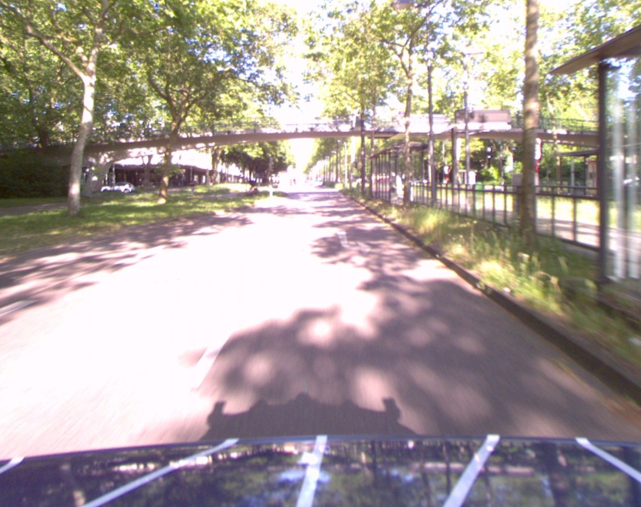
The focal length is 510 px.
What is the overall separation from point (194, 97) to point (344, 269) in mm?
26922

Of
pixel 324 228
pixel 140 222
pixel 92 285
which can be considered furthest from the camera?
pixel 140 222

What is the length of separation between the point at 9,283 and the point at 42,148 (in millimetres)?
32348

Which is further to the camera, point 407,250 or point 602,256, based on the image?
point 407,250

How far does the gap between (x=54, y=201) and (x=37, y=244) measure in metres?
21.3

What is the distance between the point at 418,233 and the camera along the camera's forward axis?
465 inches

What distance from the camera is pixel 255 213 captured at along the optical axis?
24.5 meters

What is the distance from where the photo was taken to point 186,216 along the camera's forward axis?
21.6 m

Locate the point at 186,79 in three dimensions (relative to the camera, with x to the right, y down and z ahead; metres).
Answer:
(-6.92, -9.04, 25.38)

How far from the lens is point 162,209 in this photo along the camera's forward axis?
25.2 m

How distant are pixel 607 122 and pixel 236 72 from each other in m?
26.2

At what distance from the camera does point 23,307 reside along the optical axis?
735cm

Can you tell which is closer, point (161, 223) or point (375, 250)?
point (375, 250)

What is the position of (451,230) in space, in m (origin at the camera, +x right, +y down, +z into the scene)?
(2.69, -0.51, 10.33)

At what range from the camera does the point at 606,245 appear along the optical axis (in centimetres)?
492

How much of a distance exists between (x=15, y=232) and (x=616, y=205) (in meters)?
16.3

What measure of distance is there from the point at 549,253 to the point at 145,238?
1174 centimetres

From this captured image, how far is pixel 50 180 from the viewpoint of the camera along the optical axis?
35414mm

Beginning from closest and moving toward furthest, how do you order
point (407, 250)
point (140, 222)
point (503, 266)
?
1. point (503, 266)
2. point (407, 250)
3. point (140, 222)

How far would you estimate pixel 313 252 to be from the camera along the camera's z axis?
11.6 meters

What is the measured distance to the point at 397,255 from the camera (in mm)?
10808

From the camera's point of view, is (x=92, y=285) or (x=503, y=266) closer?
(x=503, y=266)

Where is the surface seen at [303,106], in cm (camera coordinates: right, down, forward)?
(-97, -866, 2898)
